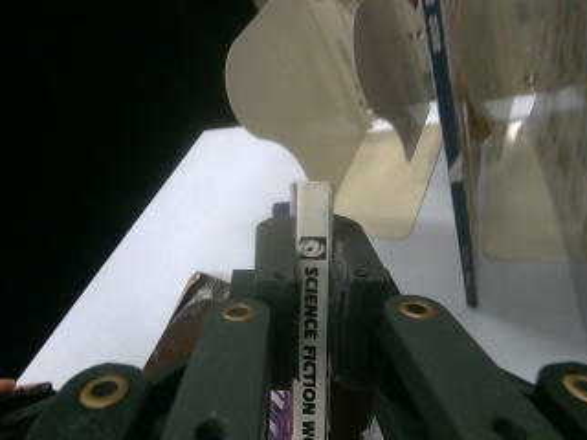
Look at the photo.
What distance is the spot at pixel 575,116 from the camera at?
21.4 cm

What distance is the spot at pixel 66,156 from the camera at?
119.1 cm

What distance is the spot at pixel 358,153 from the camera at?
41.6 cm

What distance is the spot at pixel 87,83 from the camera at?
122.1 cm

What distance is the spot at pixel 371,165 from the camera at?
39.4 cm

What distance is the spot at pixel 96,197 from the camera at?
127.2 cm

